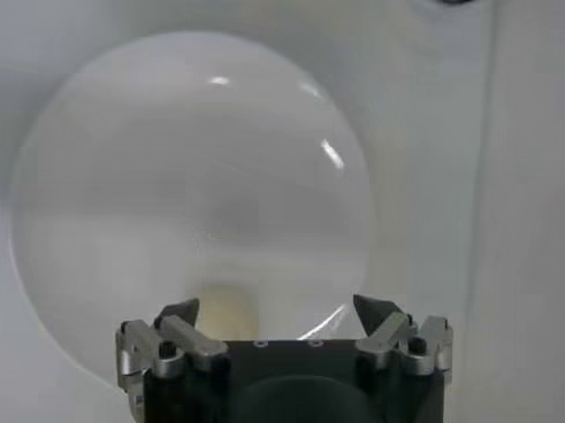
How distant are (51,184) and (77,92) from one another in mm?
75

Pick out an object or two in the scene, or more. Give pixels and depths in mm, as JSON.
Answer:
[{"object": "plate", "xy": [121, 172], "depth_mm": 312}]

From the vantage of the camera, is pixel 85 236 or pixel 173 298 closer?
pixel 85 236

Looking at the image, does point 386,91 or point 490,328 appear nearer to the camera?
point 386,91

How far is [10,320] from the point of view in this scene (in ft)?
0.943

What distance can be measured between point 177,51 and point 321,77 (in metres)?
0.148

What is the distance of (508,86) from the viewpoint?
0.477m

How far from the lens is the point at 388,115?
41.8cm

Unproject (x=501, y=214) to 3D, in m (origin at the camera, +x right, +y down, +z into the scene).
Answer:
(0.264, 0.004, 0.471)

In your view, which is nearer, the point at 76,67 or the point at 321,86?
the point at 76,67

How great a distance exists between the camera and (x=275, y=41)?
370 millimetres

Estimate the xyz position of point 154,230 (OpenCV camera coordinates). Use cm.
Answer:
(-11.1, 1.7, 32.4)

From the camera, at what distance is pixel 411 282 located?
17.10 inches

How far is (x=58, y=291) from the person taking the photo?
290 mm

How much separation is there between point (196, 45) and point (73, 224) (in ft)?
0.590

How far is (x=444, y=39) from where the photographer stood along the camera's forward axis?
446 mm

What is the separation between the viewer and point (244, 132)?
0.351 m

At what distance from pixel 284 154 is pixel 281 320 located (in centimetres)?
16.0
